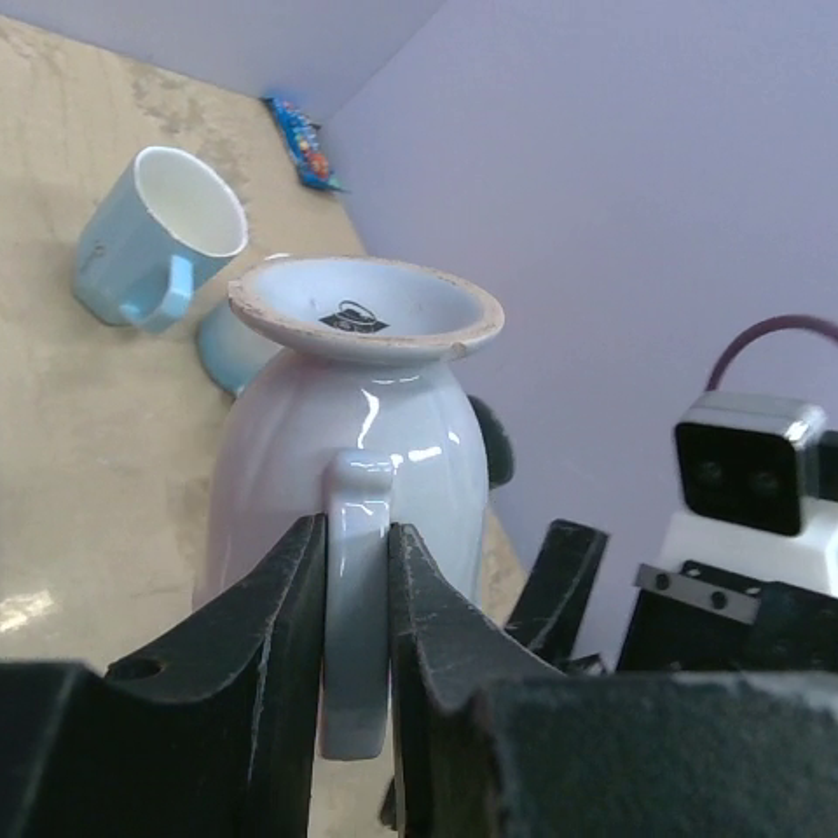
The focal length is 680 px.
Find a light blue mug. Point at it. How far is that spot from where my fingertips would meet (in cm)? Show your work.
Where the fingertips would meet: at (357, 537), depth: about 14.8 cm
Light blue mug: at (192, 217), depth: about 46.1 cm
Forward = object depth - fingertip depth = 46.1 - 14.8 = 31.3 cm
Right of the fingertips: about -12.9 cm
Down from the fingertips: about -16.5 cm
Total distance = sqrt(forward^2 + right^2 + down^2) = sqrt(31.3^2 + (-12.9)^2 + (-16.5)^2) = 37.7 cm
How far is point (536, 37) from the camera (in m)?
0.712
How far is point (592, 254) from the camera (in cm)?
70.9
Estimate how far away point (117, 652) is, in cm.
38.7
